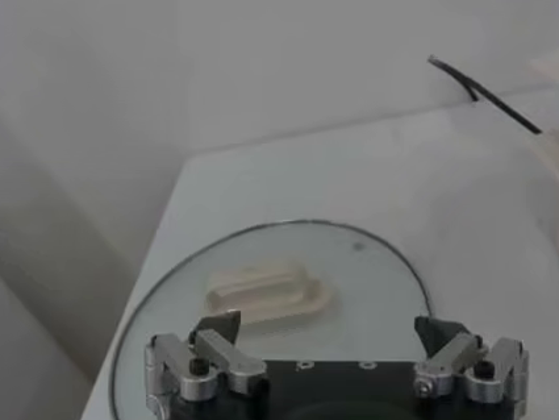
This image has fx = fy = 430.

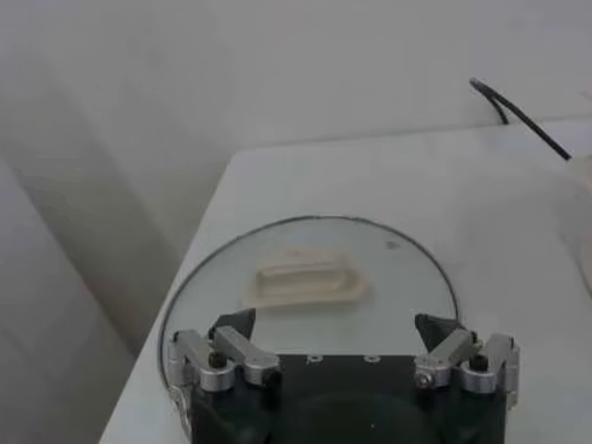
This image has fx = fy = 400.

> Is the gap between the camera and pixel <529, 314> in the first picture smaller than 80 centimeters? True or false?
true
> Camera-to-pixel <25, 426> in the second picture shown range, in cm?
About 55.9 centimeters.
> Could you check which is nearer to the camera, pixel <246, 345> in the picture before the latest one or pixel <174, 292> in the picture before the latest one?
Pixel <246, 345> in the picture before the latest one is closer to the camera.
